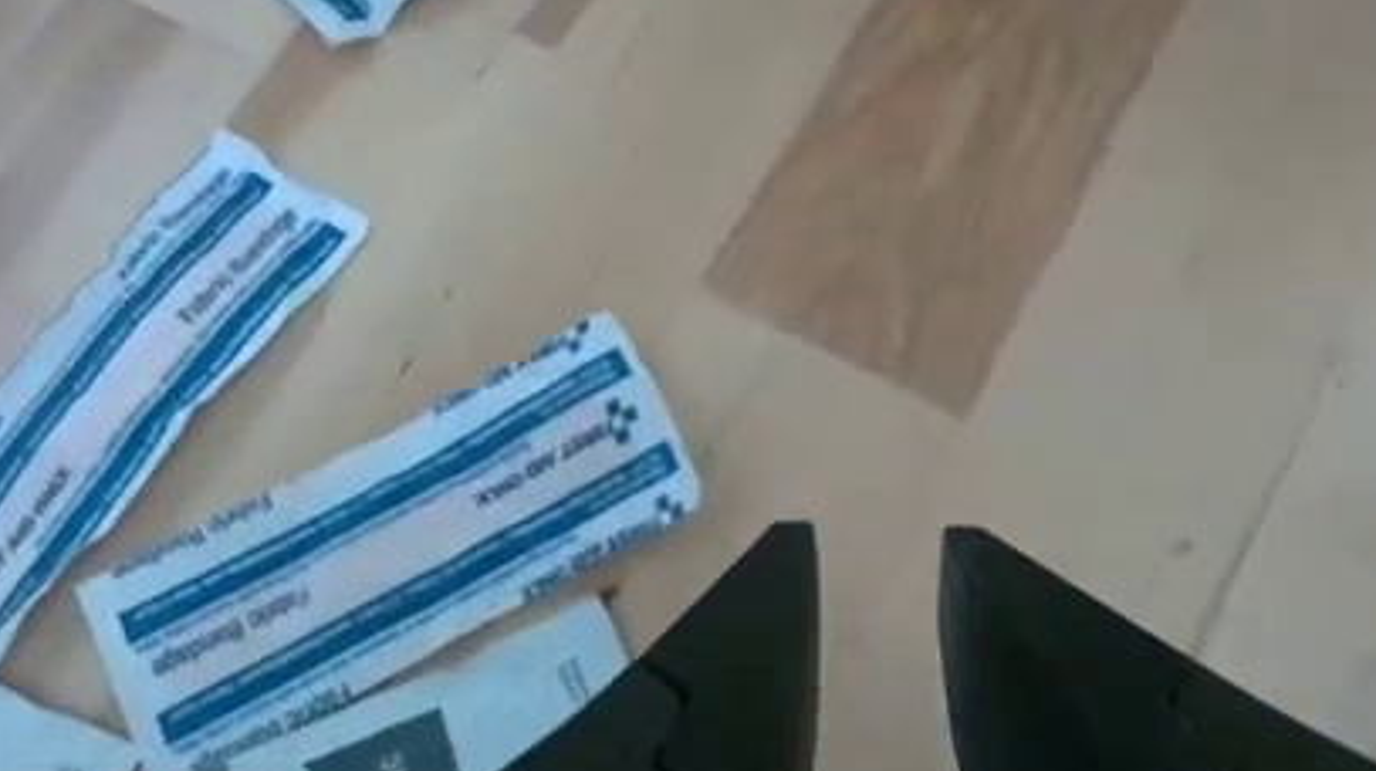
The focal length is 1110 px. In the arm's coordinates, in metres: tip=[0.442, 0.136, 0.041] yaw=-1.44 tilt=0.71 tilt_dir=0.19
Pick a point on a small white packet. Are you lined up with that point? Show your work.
Small white packet: pixel (238, 245)
Going straight down, the gripper lands at: (865, 630)
Gap right in the image ~ -0.099 m
Gap up in the image ~ 0.061 m
Image right, in the arm's axes = (cos(yaw), sin(yaw)) = (cos(-1.44), sin(-1.44)) = (0.130, -0.991)
Image up, in the arm's axes = (-sin(yaw), cos(yaw)) = (0.991, 0.130)
Move = gap right * image right + gap up * image up = -0.099 * (0.130, -0.991) + 0.061 * (0.991, 0.130) = (0.048, 0.106) m
New position = tip + move = (0.442, 0.136) + (0.048, 0.106) = (0.490, 0.242) m
Distance to move = sqrt(0.048**2 + 0.106**2) = 0.116 m
Lined up (within 0.02 m)? 0.116 >= 0.02, so no
